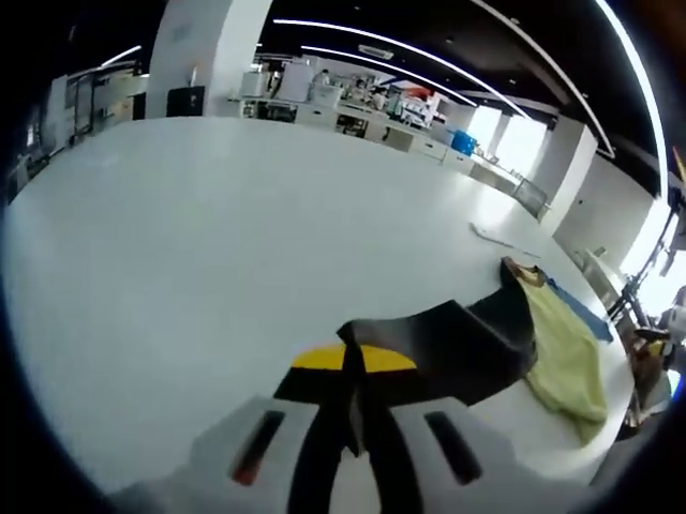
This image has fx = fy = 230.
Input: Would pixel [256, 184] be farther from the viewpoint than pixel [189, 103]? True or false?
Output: False.
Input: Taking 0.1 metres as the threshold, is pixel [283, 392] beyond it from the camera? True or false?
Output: False.
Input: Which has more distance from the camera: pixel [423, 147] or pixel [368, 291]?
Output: Pixel [423, 147].
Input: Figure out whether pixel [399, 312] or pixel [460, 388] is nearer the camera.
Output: Pixel [460, 388].
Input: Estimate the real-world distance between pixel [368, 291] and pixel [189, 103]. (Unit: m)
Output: 2.372 metres.
